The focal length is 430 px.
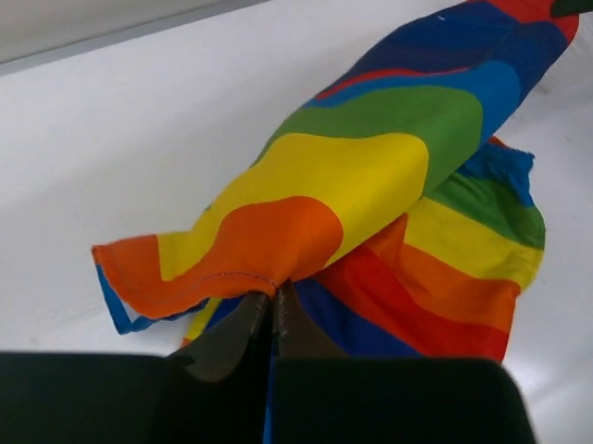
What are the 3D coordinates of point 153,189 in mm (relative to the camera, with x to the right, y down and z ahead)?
(-152, -34, 453)

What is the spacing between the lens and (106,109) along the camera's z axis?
1.555ft

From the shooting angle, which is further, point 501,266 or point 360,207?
point 501,266

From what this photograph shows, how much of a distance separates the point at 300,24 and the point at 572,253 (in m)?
0.468

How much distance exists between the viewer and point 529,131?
60.9 centimetres

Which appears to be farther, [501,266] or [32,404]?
[501,266]

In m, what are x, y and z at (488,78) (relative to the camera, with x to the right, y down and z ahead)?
(0.114, -0.085, 0.256)

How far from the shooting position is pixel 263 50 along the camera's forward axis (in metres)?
0.553

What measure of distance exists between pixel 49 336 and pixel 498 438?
1.426 feet

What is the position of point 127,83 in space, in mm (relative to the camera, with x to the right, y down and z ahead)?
(-194, -160, 492)

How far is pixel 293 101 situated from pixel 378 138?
1.185ft

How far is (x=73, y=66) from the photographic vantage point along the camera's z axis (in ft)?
1.585

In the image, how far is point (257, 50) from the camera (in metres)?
0.551

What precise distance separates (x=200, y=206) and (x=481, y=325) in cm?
32.8

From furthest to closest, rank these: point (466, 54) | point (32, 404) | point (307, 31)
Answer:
point (307, 31)
point (466, 54)
point (32, 404)

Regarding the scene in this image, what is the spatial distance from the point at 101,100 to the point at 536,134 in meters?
0.576

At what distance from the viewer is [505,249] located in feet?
1.701

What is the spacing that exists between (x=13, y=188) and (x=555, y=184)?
65.7 cm

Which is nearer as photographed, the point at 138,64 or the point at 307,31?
the point at 138,64

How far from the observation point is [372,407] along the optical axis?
1.23 inches

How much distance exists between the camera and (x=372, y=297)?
1.427ft

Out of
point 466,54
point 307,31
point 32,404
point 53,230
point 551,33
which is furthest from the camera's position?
point 307,31

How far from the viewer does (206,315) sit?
0.408m
